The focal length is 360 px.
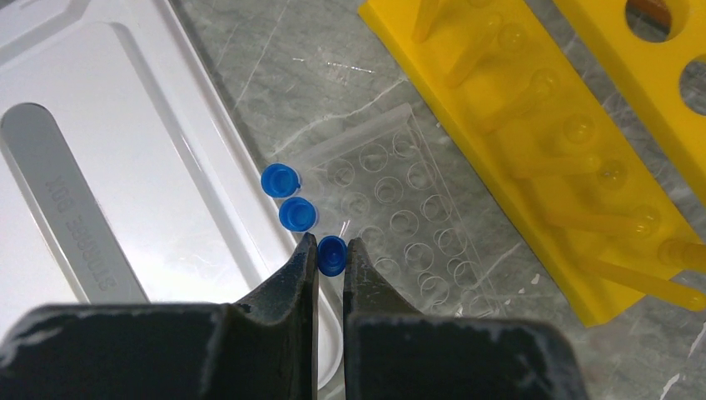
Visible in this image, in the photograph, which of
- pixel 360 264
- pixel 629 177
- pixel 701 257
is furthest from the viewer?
pixel 629 177

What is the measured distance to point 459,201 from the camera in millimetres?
218

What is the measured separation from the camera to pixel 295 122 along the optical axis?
0.221 m

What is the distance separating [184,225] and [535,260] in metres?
0.210

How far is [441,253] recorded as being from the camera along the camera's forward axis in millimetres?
217

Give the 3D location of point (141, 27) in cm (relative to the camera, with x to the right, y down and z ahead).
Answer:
(-12.6, -10.4, 21.2)

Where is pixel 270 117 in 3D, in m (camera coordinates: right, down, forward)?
(-0.050, -0.052, 0.221)

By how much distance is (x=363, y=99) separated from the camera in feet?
0.720

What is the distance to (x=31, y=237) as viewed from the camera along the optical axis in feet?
0.688

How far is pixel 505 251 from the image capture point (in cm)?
21.7

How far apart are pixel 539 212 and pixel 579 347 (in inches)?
3.47

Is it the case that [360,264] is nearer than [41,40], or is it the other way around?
[360,264]

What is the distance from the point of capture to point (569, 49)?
0.216 meters

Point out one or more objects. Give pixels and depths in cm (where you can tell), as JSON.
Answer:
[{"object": "clear well rack", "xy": [408, 225]}, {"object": "blue-capped tube", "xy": [332, 258], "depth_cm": 11.6}]

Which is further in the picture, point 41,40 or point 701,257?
point 41,40

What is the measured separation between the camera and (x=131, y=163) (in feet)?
0.688

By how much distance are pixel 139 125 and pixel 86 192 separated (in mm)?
51
